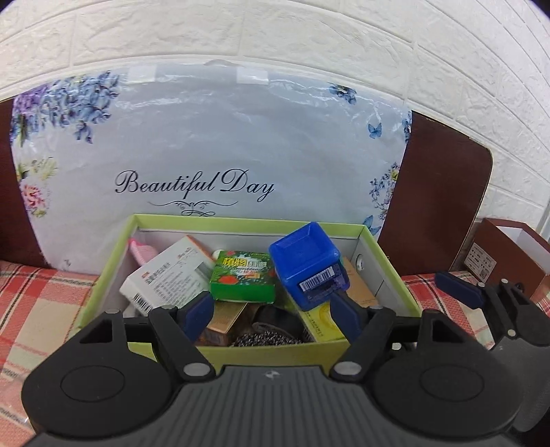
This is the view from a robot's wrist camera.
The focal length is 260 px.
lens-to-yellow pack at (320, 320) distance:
21.5 centimeters
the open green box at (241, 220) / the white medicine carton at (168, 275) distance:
10.1 centimeters
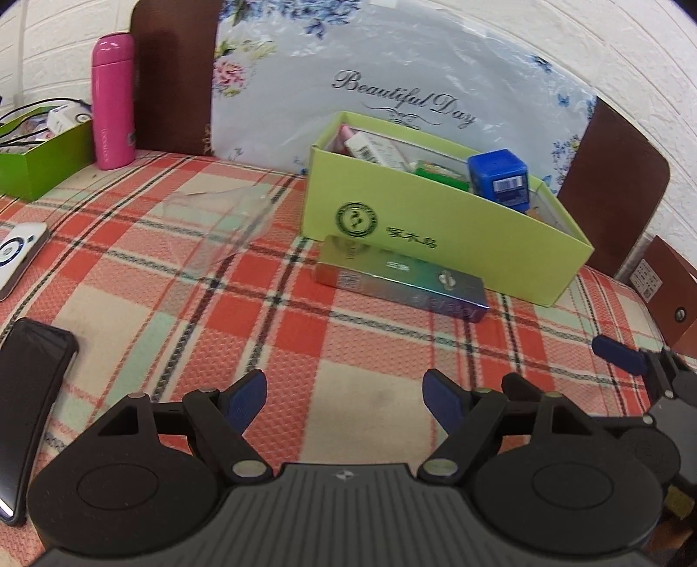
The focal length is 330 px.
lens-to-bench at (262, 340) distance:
20.7 centimeters
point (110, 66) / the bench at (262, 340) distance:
39.4 centimeters
